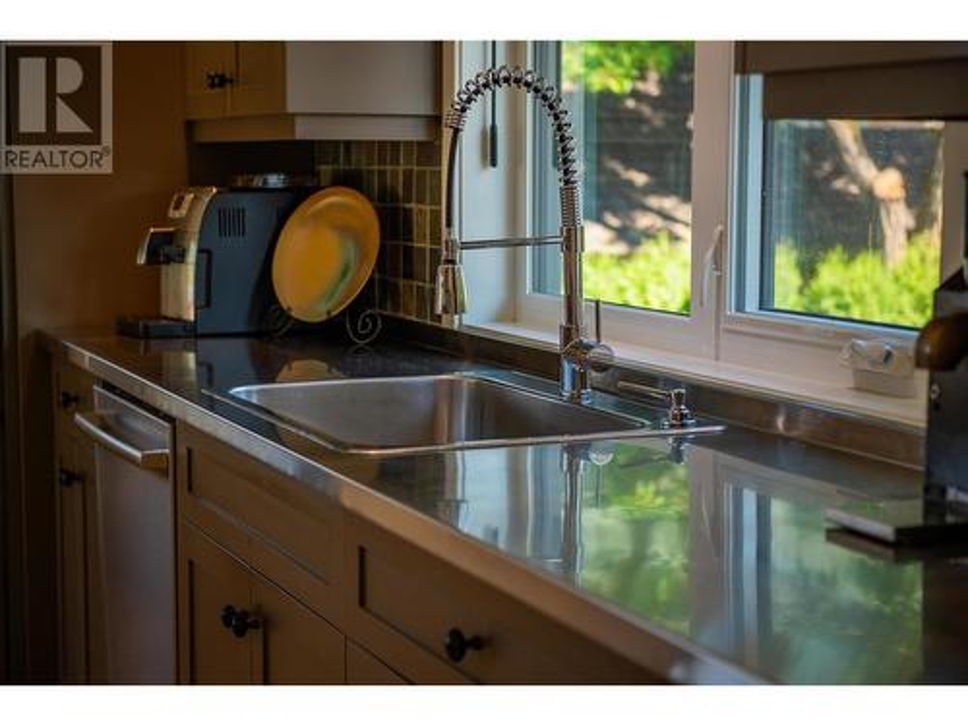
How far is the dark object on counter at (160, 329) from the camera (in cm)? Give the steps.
Opposite edges: (116, 327), (194, 327)
True span ≈ 16.6 cm
Apparent span = 194 - 116 = 78 px
Focal length ≈ 1710 px
Distance from the camera = focal length * true span / apparent span = 1710 * 16.6 / 78 = 363.9 cm
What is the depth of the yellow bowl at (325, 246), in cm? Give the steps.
Opposite edges: (326, 187), (326, 320)
True span ≈ 28.3 cm
Apparent span = 320 - 187 = 133 px
Distance from the camera = focal length * true span / apparent span = 1710 * 28.3 / 133 = 363.9 cm
